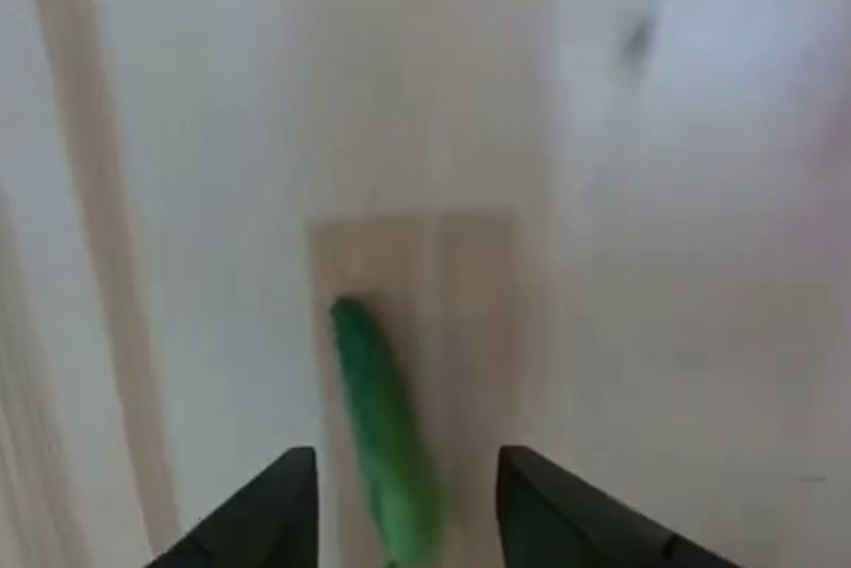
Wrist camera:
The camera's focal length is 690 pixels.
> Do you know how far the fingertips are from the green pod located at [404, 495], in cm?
2.7 cm
